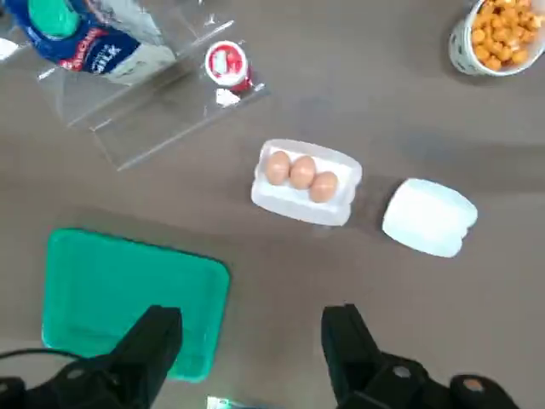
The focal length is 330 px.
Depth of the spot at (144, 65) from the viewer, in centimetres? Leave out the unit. 40.4
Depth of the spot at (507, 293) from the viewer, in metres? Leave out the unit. 0.622
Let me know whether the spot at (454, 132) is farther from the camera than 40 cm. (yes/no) Yes
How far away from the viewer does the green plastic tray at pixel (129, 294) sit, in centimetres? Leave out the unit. 63.7
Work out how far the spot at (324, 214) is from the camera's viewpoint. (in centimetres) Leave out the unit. 56.6
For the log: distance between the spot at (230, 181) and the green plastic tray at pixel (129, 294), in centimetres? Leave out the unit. 30.2
